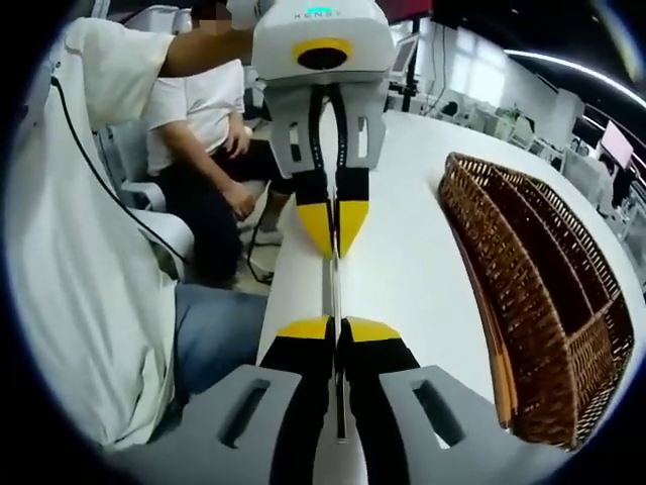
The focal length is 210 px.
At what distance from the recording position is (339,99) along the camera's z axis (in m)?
0.12

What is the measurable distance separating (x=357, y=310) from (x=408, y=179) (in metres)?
0.18

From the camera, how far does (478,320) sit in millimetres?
133

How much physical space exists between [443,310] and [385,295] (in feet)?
0.16

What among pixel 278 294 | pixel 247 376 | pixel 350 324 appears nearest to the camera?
pixel 247 376

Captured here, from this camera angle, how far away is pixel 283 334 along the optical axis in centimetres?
8.5

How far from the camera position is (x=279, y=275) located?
5.87 inches

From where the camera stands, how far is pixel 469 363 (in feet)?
0.36

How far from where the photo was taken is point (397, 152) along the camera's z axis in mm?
297

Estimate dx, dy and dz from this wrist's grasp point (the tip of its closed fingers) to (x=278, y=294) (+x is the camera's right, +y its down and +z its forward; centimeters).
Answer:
(-4.9, -1.1, 1.1)

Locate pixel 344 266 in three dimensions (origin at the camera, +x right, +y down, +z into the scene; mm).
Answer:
(9, 28, 160)

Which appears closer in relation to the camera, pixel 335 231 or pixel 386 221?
pixel 335 231

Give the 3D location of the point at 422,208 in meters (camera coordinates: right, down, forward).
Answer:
(0.096, -0.022, 0.215)

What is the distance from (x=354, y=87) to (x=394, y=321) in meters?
0.16

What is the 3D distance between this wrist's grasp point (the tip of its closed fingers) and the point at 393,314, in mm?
32

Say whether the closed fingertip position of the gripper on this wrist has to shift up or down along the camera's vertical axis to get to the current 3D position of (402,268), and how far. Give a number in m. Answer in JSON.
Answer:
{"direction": "up", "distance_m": 0.024}

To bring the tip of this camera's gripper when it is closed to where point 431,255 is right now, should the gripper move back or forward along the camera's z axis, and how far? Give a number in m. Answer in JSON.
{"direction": "forward", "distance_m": 0.047}

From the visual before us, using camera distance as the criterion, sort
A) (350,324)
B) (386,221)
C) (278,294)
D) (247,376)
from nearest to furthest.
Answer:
(247,376) → (350,324) → (278,294) → (386,221)

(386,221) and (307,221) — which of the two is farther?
(386,221)

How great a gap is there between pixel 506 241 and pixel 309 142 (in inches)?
6.85

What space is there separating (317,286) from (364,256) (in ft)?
0.15

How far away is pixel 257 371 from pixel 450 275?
164mm

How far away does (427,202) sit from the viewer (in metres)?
0.22

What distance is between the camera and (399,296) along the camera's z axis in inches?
5.76

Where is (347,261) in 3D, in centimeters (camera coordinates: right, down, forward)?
(1.1, 2.4, 16.3)

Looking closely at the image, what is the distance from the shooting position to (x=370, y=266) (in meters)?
0.16
